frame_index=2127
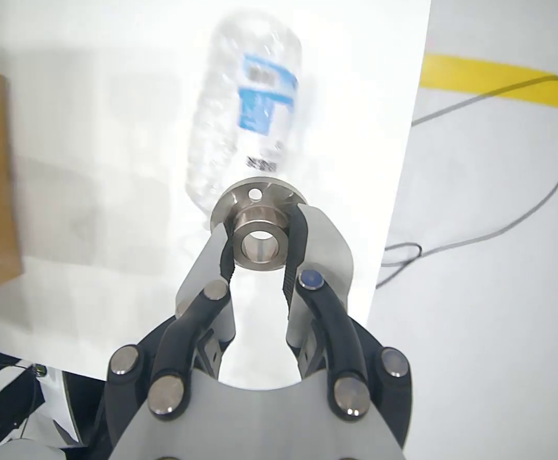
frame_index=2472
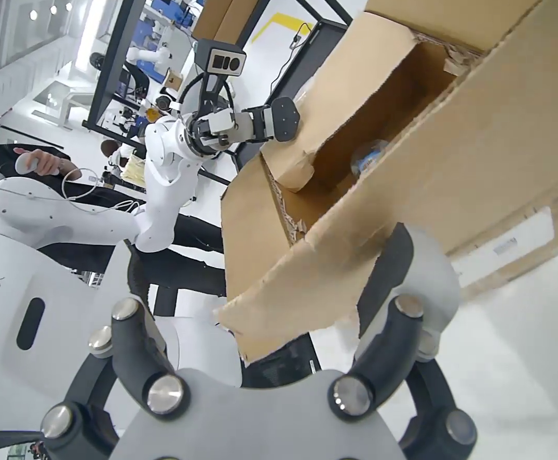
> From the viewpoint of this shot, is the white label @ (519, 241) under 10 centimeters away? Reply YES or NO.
NO
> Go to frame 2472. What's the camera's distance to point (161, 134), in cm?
about 40.9 centimeters
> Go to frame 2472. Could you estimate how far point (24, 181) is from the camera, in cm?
about 41.5 centimeters
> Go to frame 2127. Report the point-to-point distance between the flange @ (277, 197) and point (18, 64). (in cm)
about 33.0 centimeters
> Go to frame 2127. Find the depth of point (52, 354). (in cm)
about 33.6 centimeters
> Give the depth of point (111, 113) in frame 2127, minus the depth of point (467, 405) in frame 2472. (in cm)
-3.8 centimeters
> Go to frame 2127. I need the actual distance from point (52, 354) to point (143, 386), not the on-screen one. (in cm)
about 41.0 centimeters
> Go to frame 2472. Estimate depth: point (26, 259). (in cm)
about 32.2 centimeters
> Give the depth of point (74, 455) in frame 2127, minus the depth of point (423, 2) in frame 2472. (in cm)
34.8 centimeters
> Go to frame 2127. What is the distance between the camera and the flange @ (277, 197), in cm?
about 12.5 centimeters
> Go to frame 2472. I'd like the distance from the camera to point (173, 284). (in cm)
about 93.5 centimeters
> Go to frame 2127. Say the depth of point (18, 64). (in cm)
about 22.3 centimeters
